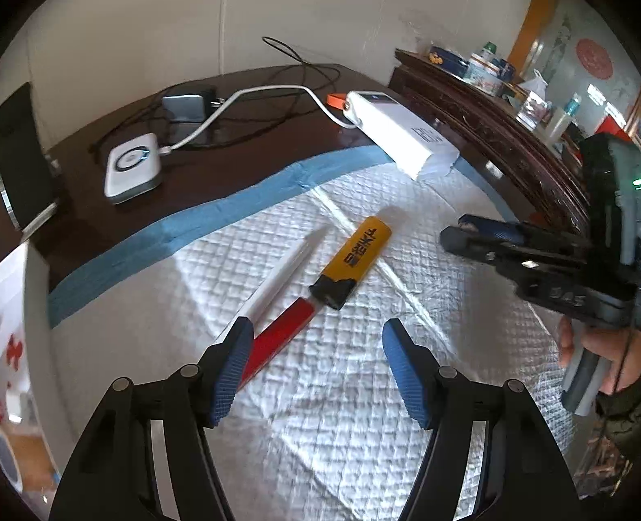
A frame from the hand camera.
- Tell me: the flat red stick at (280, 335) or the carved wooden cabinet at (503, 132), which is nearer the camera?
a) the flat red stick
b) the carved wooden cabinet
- a
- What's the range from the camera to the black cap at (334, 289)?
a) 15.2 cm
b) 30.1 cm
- a
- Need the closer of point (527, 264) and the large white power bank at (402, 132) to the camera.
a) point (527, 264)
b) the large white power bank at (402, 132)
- a
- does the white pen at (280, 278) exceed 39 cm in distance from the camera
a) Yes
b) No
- b
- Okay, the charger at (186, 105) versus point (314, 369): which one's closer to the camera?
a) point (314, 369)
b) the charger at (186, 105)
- a
